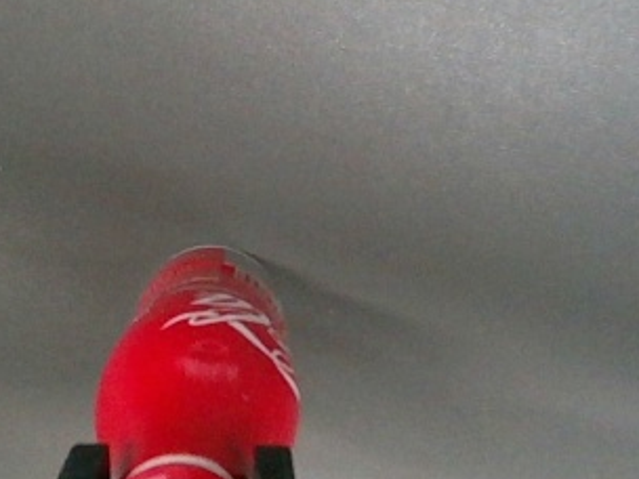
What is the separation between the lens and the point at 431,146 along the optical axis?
1.007ft

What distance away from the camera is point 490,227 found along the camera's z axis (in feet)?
1.031

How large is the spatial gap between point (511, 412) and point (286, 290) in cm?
10.0

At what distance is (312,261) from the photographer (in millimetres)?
308

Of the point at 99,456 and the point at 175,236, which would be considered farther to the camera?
the point at 175,236

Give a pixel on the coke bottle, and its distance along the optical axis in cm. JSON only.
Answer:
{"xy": [192, 433], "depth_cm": 16.0}

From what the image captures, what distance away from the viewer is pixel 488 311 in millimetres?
319

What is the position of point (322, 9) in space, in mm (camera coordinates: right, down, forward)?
(1, -84, 295)

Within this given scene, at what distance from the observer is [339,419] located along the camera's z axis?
0.318 m

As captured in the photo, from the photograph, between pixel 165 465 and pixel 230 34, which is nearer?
pixel 165 465

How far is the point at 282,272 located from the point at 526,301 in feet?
0.307

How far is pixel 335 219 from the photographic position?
0.306 m

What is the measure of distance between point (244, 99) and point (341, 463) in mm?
145

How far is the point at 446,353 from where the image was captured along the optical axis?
1.047ft

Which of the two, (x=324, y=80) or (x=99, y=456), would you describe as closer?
(x=99, y=456)

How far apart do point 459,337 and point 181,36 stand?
6.06 inches

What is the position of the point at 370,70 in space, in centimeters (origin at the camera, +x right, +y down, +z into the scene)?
(1.8, -6.2, 30.0)

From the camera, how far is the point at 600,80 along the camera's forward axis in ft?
1.020
